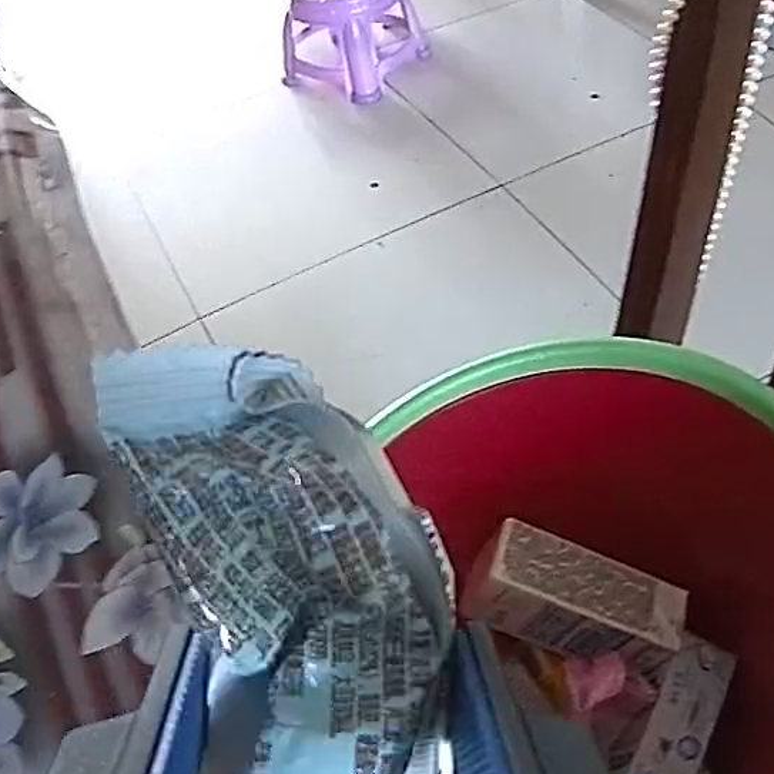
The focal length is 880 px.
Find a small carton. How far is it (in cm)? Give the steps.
Location: (536, 587)
Edges: (558, 652), (598, 554)
Apparent span = sqrt((598 - 558)**2 + (652 - 554)**2) = 106 px
Actual span ~ 5.4 cm
Depth = focal length * actual span / apparent span = 880 * 5.4 / 106 = 44.8 cm
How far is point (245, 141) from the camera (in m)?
1.742
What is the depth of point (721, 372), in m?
0.350
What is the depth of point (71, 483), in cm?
35.3
